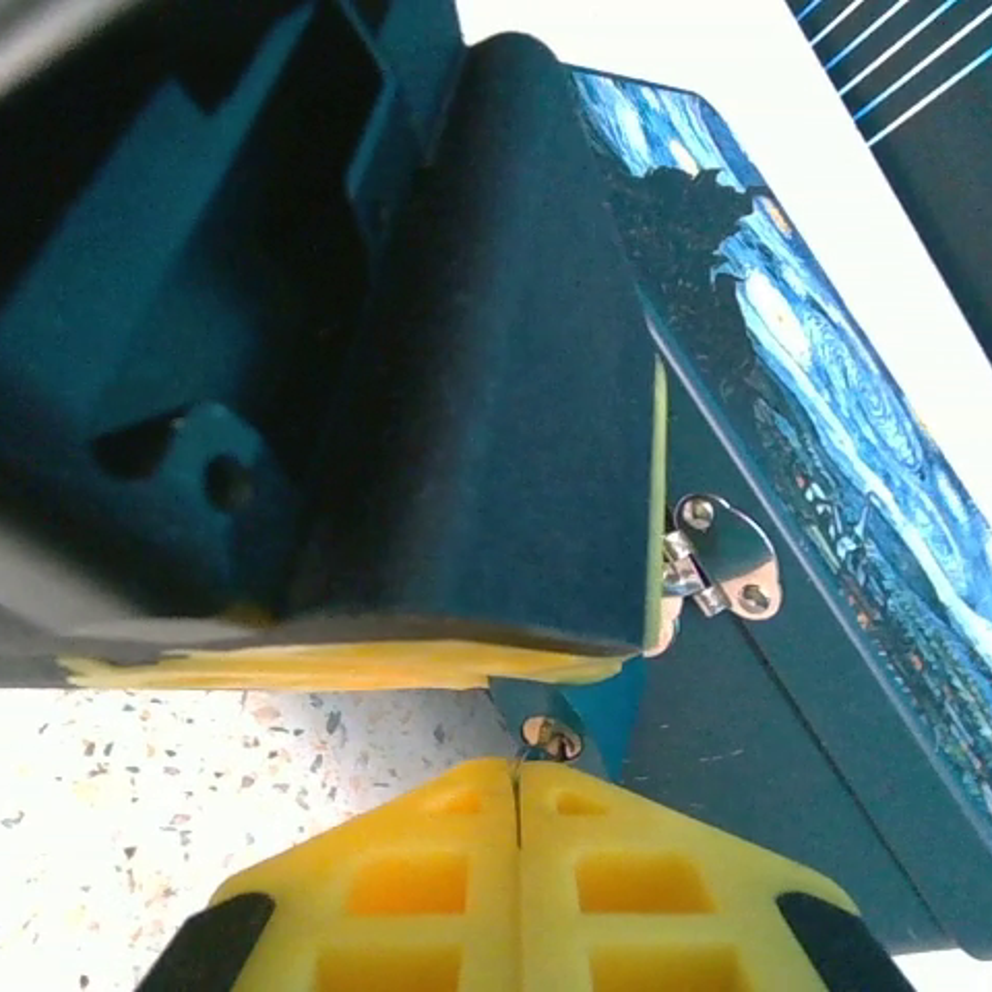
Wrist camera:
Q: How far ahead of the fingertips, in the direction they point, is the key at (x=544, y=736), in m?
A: 0.012
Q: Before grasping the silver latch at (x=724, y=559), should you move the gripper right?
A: yes
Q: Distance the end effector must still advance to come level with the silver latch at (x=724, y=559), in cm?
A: 4.5
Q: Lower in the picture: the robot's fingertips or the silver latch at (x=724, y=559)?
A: the robot's fingertips
